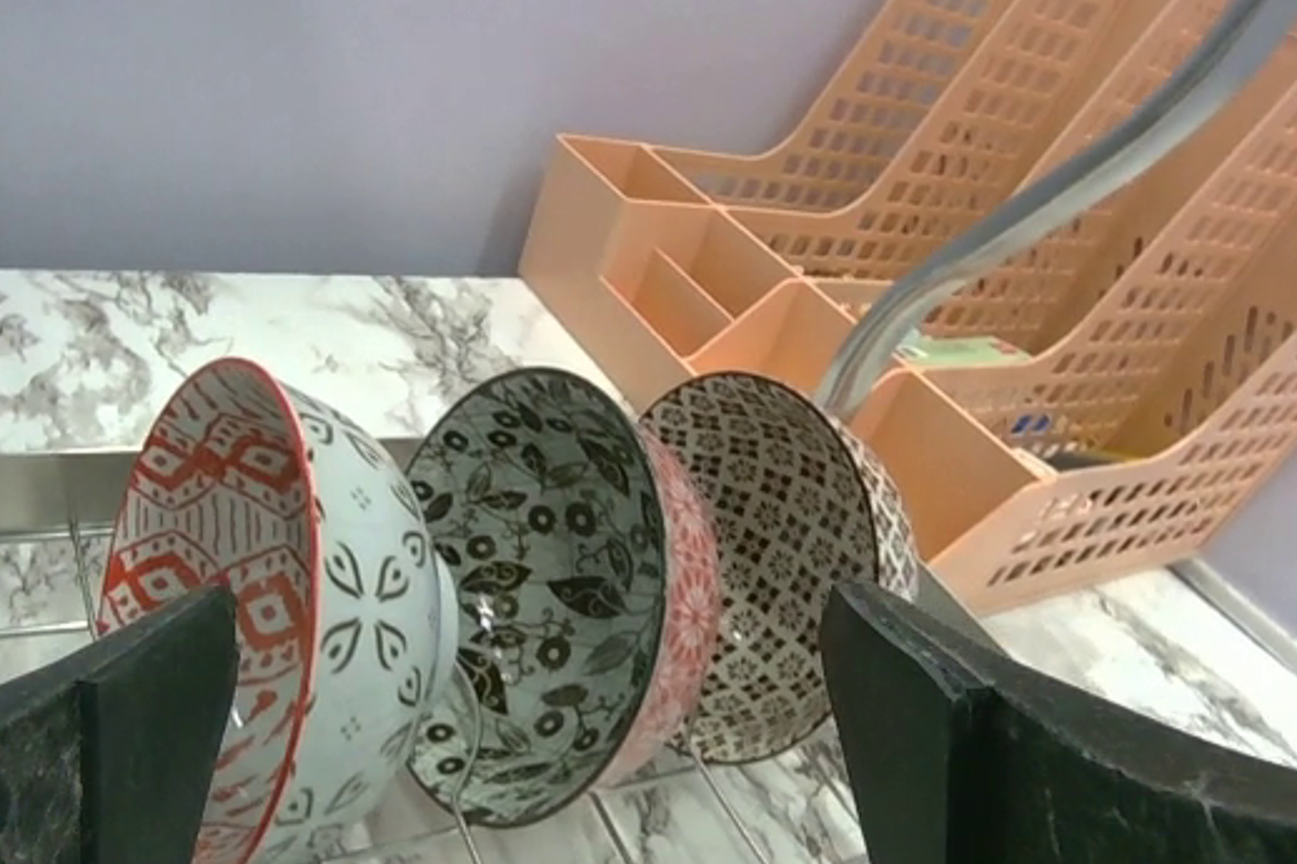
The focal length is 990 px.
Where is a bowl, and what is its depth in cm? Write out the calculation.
Location: (807, 512)
Endpoints: (761, 376), (814, 730)
Apparent span = sqrt((814 - 761)**2 + (730 - 376)**2) = 358 px
Real span ~ 10.0 cm
Depth = focal length * real span / apparent span = 990 * 10.0 / 358 = 27.7 cm
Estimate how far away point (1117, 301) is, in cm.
50.7
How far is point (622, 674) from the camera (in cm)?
28.0
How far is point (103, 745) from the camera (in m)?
0.104
